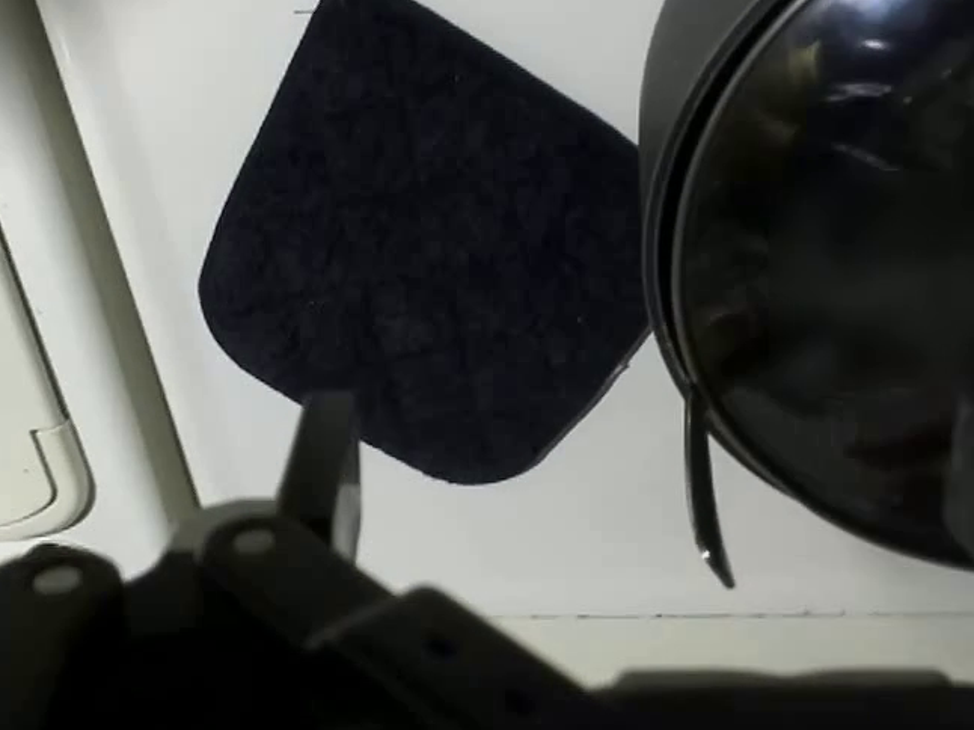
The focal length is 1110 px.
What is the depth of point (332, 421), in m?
0.148
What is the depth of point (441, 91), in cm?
37.1
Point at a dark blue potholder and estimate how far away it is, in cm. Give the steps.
Position in the image: (445, 230)
Endpoints: (263, 124), (610, 385)
Apparent size = sqrt((610 - 263)^2 + (385 - 124)^2) = 434 px
Physical size: about 16.1 cm
Distance = focal length * physical size / apparent size = 1110 * 16.1 / 434 = 41.2 cm
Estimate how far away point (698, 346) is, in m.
0.280
